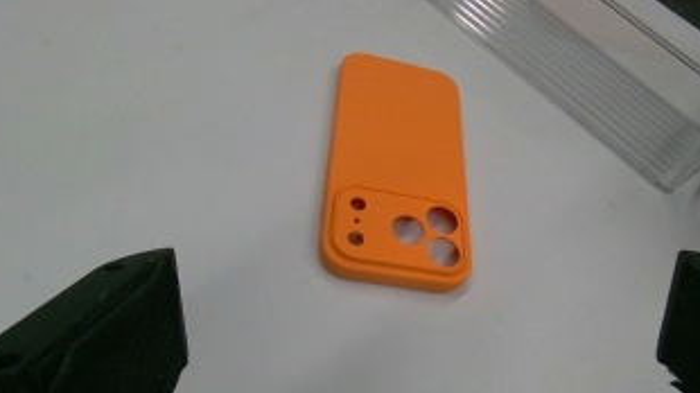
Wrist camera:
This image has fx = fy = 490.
Could a parallel gripper set to 3.7 cm close around the orange phone case? no
distance from camera to the orange phone case? Around 24.5 cm.
